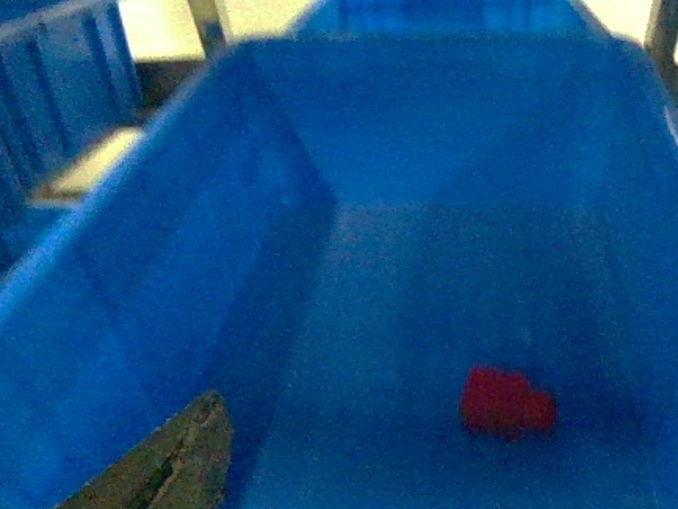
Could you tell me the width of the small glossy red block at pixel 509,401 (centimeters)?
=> Something like 4.2 centimeters.
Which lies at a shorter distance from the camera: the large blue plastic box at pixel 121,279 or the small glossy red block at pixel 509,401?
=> That would be the large blue plastic box.
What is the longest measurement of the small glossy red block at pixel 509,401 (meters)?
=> Estimated 0.060 meters.
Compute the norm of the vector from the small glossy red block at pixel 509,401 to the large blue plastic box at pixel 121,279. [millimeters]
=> I get 237 millimeters.
